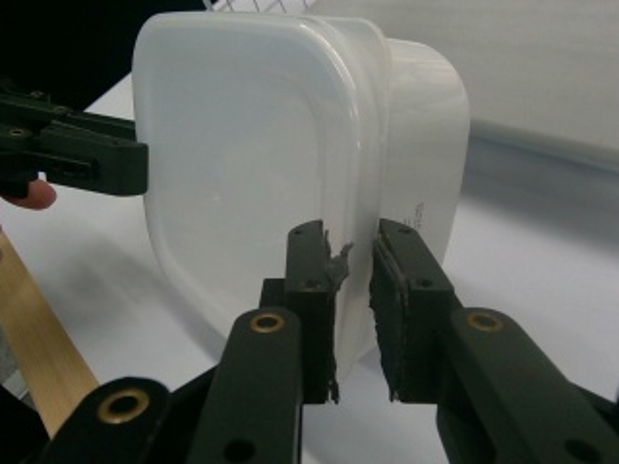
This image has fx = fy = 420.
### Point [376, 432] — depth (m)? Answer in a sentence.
The z-distance from the camera to point [376, 432] is 0.173 m.

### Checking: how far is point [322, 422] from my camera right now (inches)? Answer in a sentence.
Point [322, 422] has a depth from the camera of 7.2 in.

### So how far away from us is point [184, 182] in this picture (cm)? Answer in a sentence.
Looking through the camera, point [184, 182] is about 17.5 cm away.

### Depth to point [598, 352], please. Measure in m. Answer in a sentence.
Point [598, 352] has a depth from the camera of 0.161 m.

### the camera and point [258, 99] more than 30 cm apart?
no

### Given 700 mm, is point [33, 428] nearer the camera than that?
yes

